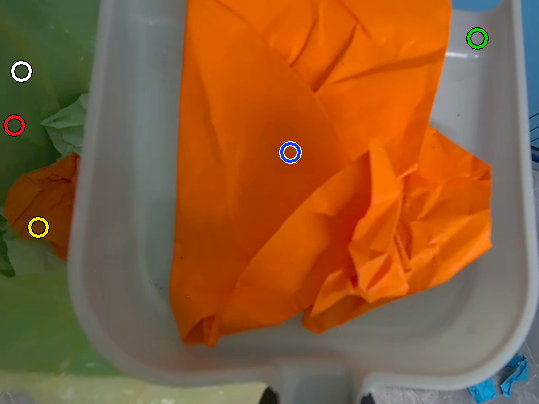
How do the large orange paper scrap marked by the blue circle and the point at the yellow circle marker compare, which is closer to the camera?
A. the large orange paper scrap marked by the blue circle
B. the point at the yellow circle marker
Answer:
A. the large orange paper scrap marked by the blue circle
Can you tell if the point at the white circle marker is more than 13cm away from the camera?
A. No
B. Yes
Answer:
B. Yes
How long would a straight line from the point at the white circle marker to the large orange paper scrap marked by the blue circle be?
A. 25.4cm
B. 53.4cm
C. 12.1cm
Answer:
A. 25.4cm
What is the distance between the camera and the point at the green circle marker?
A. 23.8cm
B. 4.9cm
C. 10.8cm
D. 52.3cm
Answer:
C. 10.8cm
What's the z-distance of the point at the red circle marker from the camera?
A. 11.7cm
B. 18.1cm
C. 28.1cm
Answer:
C. 28.1cm
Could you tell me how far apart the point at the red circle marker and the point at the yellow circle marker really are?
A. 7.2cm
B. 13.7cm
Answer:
A. 7.2cm
